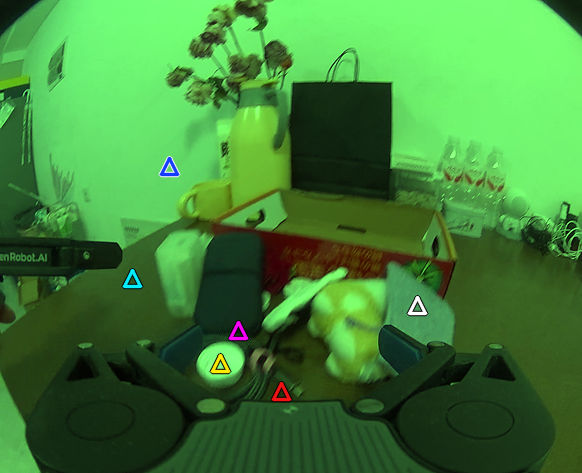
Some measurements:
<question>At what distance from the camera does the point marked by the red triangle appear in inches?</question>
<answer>From the lens, the point marked by the red triangle is about 8.2 inches away.</answer>
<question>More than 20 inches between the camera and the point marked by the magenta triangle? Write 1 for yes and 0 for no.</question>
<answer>0</answer>
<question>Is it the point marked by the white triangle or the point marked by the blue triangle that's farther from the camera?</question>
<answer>Between the point marked by the white triangle and the point marked by the blue triangle, the greater distance from the camera belongs to the point marked by the blue triangle.</answer>
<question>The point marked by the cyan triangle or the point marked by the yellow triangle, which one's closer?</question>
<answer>The point marked by the yellow triangle and the point marked by the cyan triangle differ in depth, and the closer of them is the point marked by the yellow triangle.</answer>
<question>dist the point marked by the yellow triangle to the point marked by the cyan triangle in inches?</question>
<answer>The real-world distance between the point marked by the yellow triangle and the point marked by the cyan triangle is approximately 9.9 inches.</answer>
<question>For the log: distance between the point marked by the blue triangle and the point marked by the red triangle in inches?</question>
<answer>The point marked by the blue triangle and the point marked by the red triangle sit about 39.5 inches from each other.</answer>
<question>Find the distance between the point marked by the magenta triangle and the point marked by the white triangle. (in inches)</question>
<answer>The point marked by the magenta triangle and the point marked by the white triangle are 6.9 inches apart.</answer>
